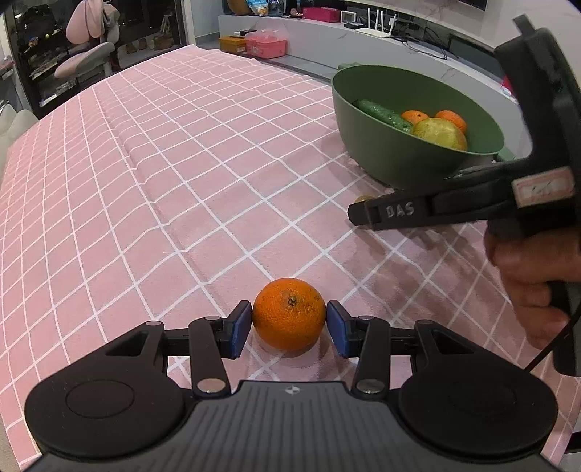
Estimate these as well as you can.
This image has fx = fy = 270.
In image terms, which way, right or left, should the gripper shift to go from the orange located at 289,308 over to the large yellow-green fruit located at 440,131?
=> right
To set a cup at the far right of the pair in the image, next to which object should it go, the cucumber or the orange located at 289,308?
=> the cucumber
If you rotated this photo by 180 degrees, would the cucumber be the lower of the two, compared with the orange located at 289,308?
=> yes
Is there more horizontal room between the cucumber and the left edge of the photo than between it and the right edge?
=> yes
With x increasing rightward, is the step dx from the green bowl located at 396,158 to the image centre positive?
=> no
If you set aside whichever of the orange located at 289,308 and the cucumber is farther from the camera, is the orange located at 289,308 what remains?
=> yes
